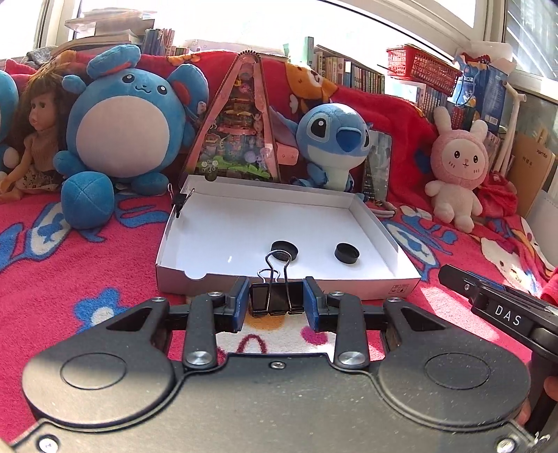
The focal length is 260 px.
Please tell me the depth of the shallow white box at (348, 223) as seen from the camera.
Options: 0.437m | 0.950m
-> 0.437m
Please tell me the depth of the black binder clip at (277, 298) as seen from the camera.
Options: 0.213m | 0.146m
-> 0.146m
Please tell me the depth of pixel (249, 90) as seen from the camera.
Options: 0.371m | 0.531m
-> 0.371m
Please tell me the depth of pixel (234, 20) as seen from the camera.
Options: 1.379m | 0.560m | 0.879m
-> 0.560m
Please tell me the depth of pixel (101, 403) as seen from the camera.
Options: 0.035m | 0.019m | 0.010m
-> 0.035m
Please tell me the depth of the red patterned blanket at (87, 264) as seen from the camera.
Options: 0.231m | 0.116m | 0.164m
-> 0.231m
